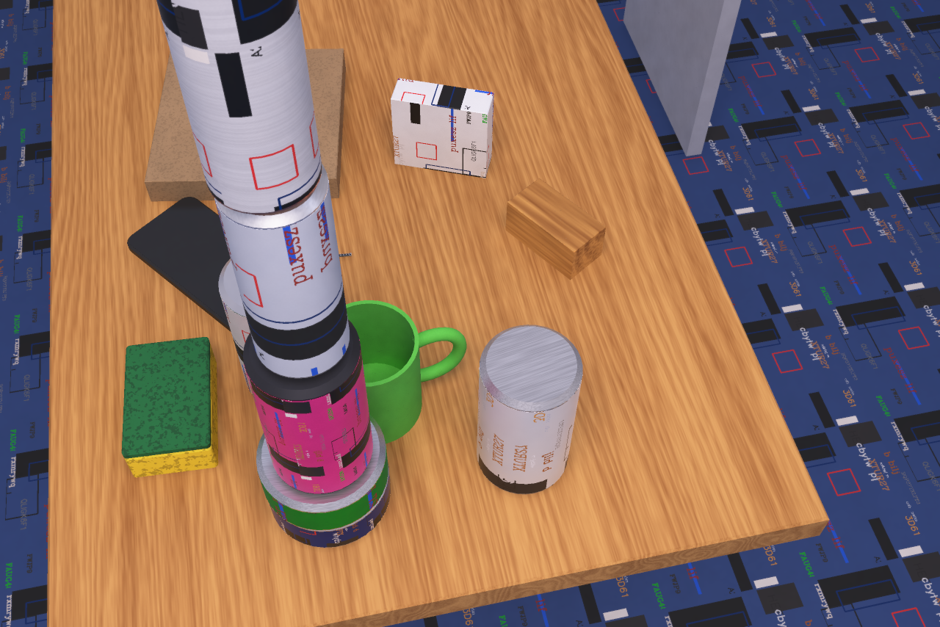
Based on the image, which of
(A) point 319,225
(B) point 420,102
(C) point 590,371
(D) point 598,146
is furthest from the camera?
(D) point 598,146

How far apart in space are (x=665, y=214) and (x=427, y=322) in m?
0.23

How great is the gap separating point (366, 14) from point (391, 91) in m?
0.12

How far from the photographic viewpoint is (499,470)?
0.74 meters

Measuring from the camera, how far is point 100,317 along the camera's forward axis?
2.794ft

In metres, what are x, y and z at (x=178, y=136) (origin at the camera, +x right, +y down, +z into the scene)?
(-0.253, -0.153, 0.934)

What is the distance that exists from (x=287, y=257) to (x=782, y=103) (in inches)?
78.45

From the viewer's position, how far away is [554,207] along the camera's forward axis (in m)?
0.88

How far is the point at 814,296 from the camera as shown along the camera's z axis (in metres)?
2.00

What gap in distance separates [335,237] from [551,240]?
1.175 ft

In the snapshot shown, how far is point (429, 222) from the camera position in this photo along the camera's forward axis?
2.995 ft

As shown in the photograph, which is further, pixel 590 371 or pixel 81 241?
pixel 81 241

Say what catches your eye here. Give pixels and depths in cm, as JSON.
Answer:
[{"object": "can", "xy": [315, 421], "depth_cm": 61.0}, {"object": "box", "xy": [442, 127], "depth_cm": 90.3}]

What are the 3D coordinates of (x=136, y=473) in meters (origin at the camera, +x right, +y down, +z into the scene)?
(-0.236, 0.113, 0.763)

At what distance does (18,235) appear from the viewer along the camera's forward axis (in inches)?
81.37

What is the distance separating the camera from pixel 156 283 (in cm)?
87.2

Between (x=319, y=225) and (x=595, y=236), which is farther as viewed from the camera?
(x=595, y=236)

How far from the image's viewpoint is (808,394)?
1.88 meters
